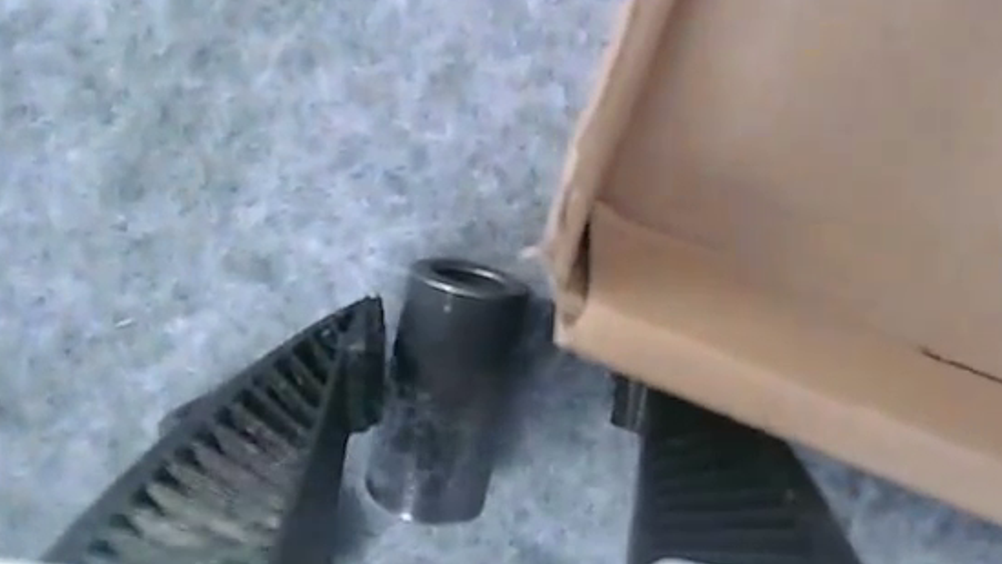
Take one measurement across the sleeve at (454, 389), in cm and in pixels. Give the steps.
Actual size ≈ 3.8 cm
Edges: (425, 522), (482, 265)
Size in the image = √((482 - 425)² + (522 - 265)²) = 263 px
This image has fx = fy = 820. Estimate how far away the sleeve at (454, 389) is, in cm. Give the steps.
Distance = focal length × actual size / size in the image = 820 × 3.8 / 263 = 11.8 cm
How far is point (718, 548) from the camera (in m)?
0.081
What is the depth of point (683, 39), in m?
0.122
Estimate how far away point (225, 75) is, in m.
0.133
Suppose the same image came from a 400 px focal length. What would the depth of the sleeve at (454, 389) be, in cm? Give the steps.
Distance = focal length × actual size / size in the image = 400 × 3.8 / 263 = 5.8 cm
